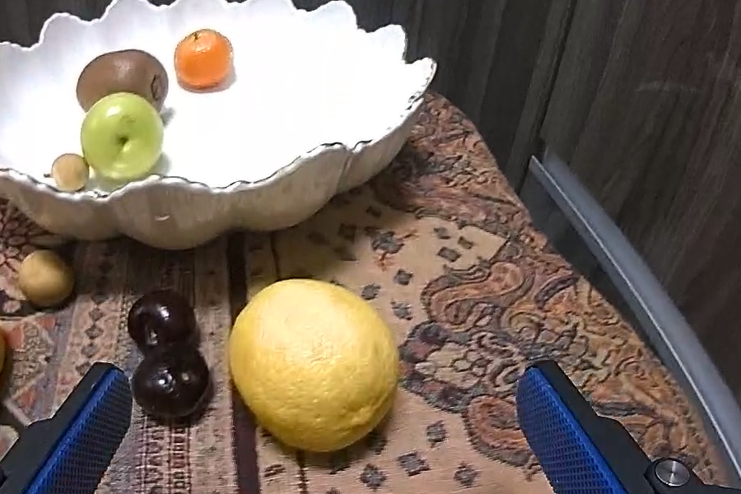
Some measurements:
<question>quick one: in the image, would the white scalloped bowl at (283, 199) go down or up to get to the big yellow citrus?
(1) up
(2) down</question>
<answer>(2) down</answer>
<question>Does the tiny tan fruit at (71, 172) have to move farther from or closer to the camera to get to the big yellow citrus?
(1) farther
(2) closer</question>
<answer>(2) closer</answer>
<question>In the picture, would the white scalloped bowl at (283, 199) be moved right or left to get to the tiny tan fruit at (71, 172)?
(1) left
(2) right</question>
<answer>(1) left</answer>
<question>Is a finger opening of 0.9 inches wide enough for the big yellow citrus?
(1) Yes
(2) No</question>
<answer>(2) No</answer>
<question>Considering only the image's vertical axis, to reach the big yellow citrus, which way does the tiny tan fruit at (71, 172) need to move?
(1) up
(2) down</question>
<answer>(2) down</answer>
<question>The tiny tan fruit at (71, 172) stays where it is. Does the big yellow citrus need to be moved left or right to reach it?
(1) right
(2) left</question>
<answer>(2) left</answer>
